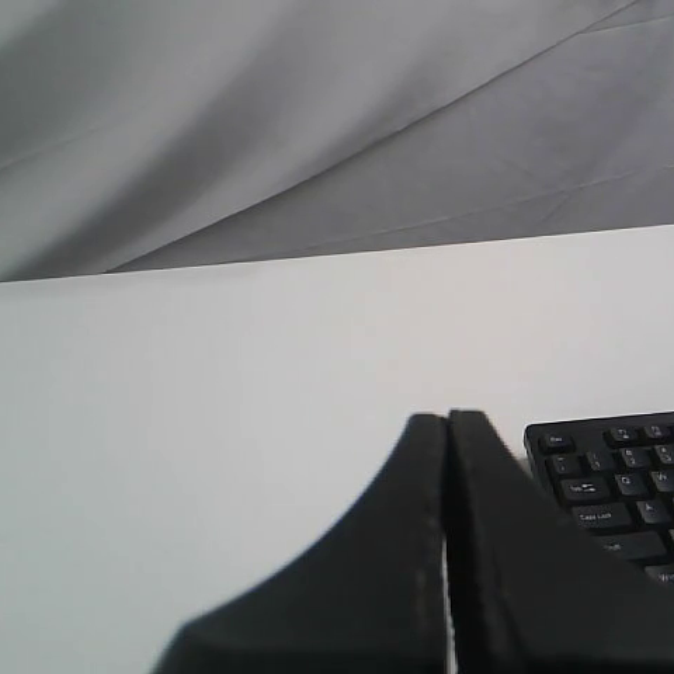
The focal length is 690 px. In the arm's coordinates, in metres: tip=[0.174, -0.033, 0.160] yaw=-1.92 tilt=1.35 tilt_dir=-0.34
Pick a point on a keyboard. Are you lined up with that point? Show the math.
Keyboard: pixel (669, 490)
Going straight down, the gripper lands: below the image
Error right in the image ~ 0.108 m
Error up in the image ~ 0.157 m
Image right, in the arm's axes = (cos(yaw), sin(yaw)) = (cos(-1.92), sin(-1.92)) = (-0.342, -0.940)
Image up, in the arm's axes = (-sin(yaw), cos(yaw)) = (0.940, -0.342)
Move = error right * image right + error up * image up = 0.108 * (-0.342, -0.940) + 0.157 * (0.940, -0.342) = (0.111, -0.155) m
New position = tip + move = (0.174, -0.033) + (0.111, -0.155) = (0.285, -0.188) m
Length of the move = sqrt(0.111**2 + (-0.155)**2) = 0.191 m
Lined up (within 0.02 m)? 0.191 >= 0.02, so no
